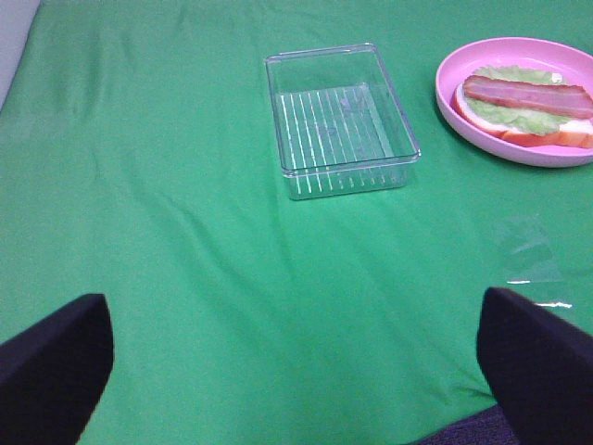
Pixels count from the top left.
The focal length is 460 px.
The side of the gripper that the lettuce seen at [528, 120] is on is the right.
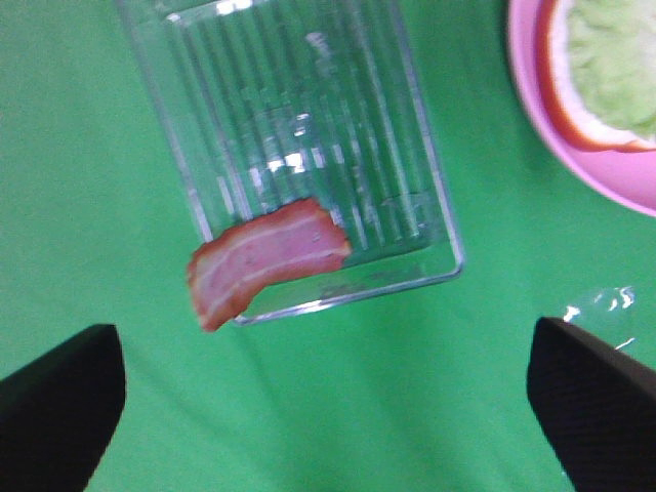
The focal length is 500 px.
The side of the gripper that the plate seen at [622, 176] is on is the right.
